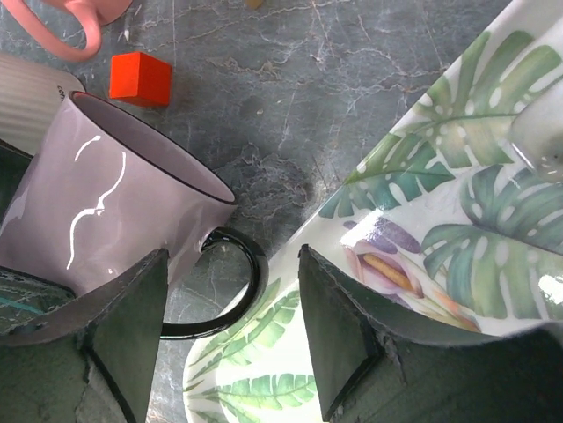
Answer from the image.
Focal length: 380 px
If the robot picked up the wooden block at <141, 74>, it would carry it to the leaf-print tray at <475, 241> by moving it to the right in the frame.
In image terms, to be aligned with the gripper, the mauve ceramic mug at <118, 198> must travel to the right.
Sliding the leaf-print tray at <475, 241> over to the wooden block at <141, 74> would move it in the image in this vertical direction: up.
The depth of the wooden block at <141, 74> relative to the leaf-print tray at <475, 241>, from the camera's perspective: farther.
